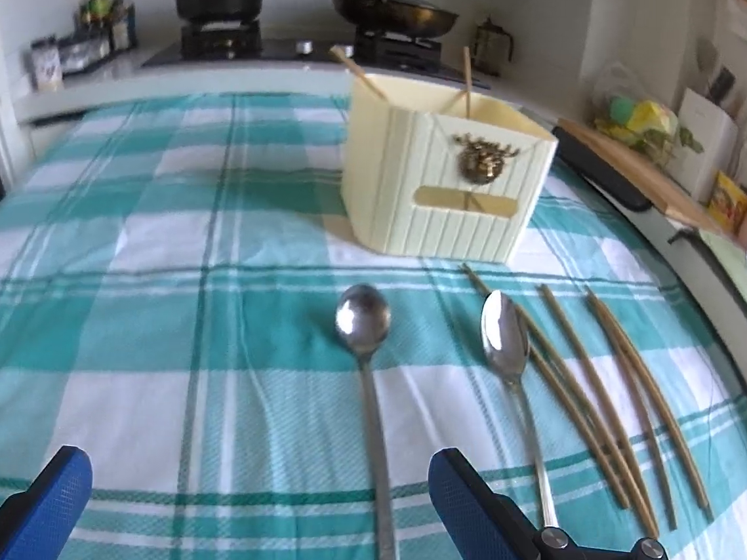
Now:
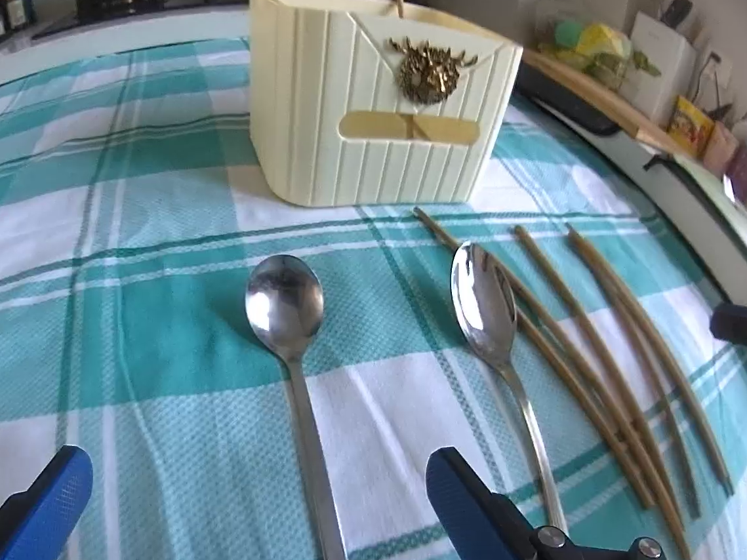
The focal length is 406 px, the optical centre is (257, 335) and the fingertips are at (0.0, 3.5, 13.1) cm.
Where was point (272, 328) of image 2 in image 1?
[353, 333]
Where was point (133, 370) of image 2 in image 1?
[251, 350]
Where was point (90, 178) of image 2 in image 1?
[212, 206]
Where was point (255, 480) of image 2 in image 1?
[333, 431]
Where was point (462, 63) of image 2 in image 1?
[507, 154]
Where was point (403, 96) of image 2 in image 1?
[461, 177]
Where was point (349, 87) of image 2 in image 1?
[423, 168]
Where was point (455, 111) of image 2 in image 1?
[499, 191]
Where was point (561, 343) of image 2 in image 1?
[564, 375]
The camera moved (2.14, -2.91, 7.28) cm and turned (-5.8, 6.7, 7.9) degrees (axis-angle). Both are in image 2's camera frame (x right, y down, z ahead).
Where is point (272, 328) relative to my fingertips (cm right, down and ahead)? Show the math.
Match in image 1: (353, 333)
Lens distortion: small
Corrected for the turn = (353, 333) rotated by (5.8, -6.7, -7.9) degrees = (301, 282)
Disparity in y = 282 − 328 = -46 px
Pixels from centre = 282 − 335 = -53 px
Depth = (focal length × move down − pixels from centre × move ahead) / disparity = (406 × (-2.91) − (-53) × 7.28) / (-46) = (-1181.46 − (-385.84)) / (-46) = -795.62 / (-46) = 17.3 cm
Right of the camera = (x − centre x) × depth / focal length = (272 − 257) × 17.3 / 406 = 0.6 cm
Down from the camera = (y − centre y) × depth / focal length = (328 − 335) × 17.3 / 406 = -0.3 cm
From the fingertips = (right, down, depth) − fingertips = (0.6, -0.3, 17.3) − (0.0, 3.5, 13.1) = (0.6, -3.8, 4.2) cm
If I closed now, would that point be between the fingertips? no
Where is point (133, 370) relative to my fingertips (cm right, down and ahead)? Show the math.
Match in image 1: (251, 350)
Lens distortion: small
Corrected for the turn = (251, 350) rotated by (5.8, -6.7, -7.9) degrees = (203, 313)
Disparity in x = 203 − 133 = 70 px
Pixels from centre = 203 − 257 = -54 px
Depth = (focal length × move right − pixels from centre × move ahead) / disparity = (406 × 2.14 − (-54) × 7.28) / 70 = (868.84 − (-393.12)) / 70 = 1261.96 / 70 = 18.0 cm
Right of the camera ≈ -5.7 cm
Down from the camera ≈ 1.6 cm
From the fingertips = (right, down, depth) − fingertips = (-5.7, 1.6, 18.0) − (0.0, 3.5, 13.1) = (-5.7, -1.9, 4.9) cm
If I closed now, would that point be between the fingertips? no
